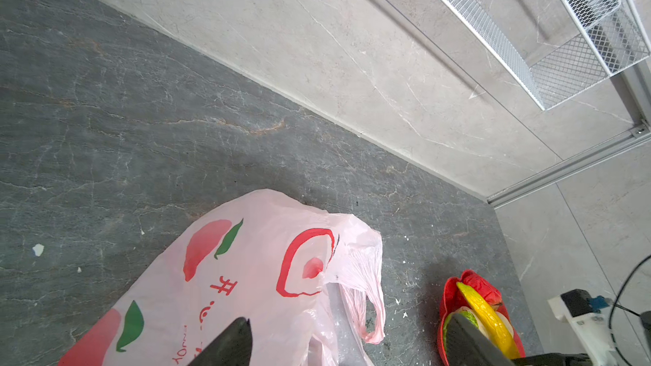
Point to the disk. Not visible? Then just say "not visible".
not visible
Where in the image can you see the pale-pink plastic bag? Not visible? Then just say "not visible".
(x=234, y=288)
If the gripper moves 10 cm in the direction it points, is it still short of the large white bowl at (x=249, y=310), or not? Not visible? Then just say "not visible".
not visible
